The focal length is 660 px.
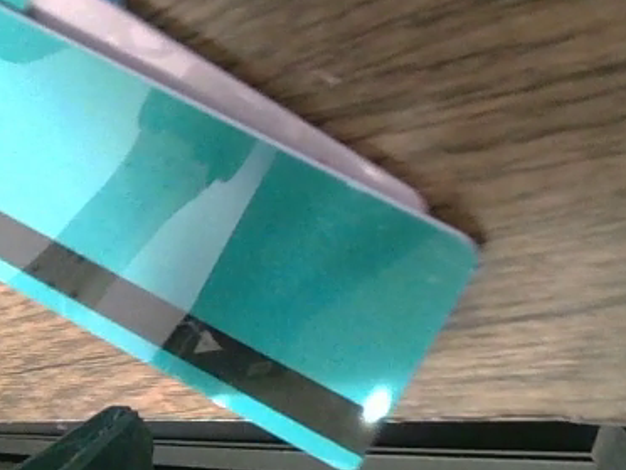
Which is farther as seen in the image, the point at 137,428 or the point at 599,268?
the point at 137,428

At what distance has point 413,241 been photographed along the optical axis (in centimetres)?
6.5

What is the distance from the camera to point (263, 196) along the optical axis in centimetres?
7.1

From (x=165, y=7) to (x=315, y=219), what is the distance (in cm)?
2.6

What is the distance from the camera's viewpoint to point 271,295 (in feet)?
0.267

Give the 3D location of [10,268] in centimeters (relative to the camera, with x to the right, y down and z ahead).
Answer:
(-4.9, 0.5, 11.0)

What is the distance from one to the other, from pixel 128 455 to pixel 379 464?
0.171ft

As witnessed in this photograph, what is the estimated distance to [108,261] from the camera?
0.312 ft

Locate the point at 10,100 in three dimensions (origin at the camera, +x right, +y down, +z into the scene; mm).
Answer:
(-37, -16, 82)

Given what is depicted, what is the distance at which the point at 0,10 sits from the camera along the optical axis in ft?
0.239

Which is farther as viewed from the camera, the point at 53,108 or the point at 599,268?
the point at 53,108

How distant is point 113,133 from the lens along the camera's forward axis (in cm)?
7.7

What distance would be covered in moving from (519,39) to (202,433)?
130mm

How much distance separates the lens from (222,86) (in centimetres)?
6.6

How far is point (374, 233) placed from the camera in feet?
0.220

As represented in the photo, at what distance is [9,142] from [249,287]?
0.121ft

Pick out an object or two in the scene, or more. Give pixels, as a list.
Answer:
- black frame rail (502, 455)
